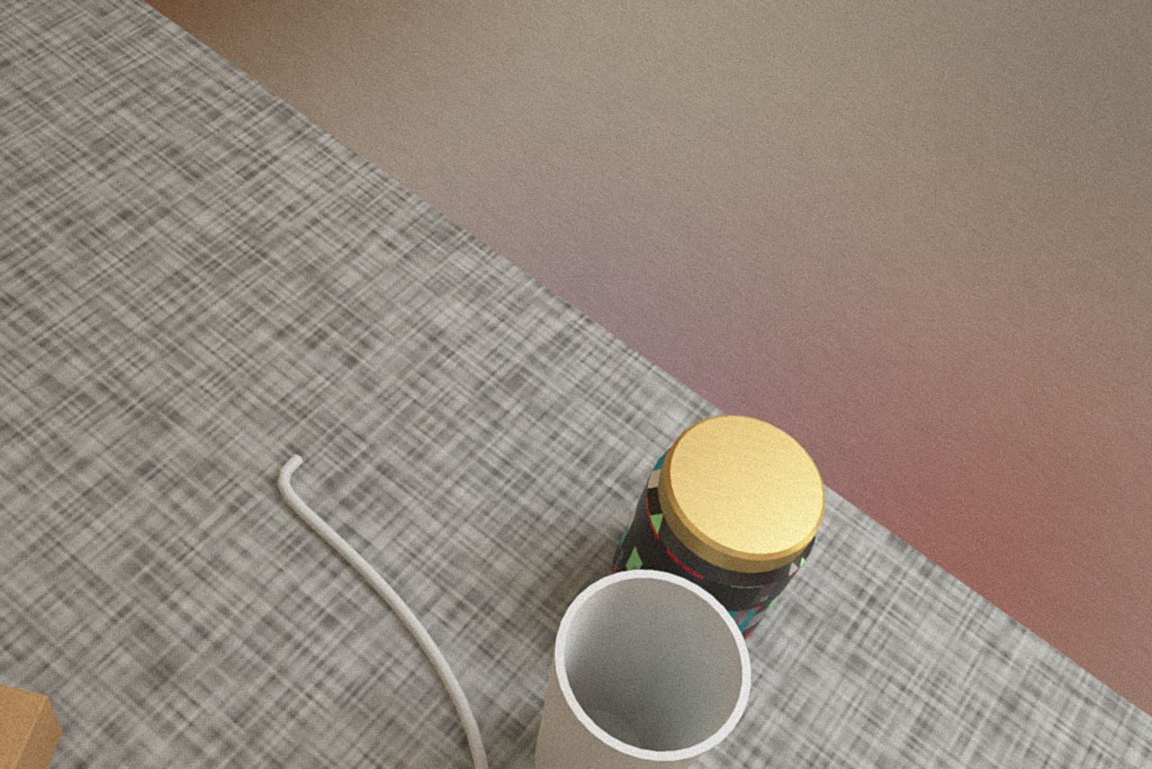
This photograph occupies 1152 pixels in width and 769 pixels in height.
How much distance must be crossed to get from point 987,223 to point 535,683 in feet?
5.608

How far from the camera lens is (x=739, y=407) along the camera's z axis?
1.756 meters

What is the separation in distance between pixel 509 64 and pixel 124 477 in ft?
5.265

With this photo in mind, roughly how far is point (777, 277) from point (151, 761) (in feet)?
4.975

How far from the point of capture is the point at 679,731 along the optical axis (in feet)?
1.642

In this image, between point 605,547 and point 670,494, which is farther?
point 605,547

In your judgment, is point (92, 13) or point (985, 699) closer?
point (985, 699)

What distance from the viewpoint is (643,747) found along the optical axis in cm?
53.8

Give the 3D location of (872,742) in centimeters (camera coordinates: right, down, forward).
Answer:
(13.2, 16.0, 56.4)

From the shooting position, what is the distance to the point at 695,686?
488 millimetres

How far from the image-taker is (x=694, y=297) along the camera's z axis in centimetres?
185.5

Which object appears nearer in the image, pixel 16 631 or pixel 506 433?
pixel 16 631

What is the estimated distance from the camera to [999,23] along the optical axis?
93.91 inches

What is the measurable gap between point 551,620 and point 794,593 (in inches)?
4.69

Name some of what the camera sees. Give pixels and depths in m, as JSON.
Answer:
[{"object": "cup", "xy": [642, 676], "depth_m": 0.516}]

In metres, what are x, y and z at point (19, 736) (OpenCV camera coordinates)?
(-0.202, 0.128, 0.458)

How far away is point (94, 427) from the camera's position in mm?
581

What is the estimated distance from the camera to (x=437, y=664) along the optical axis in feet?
1.777
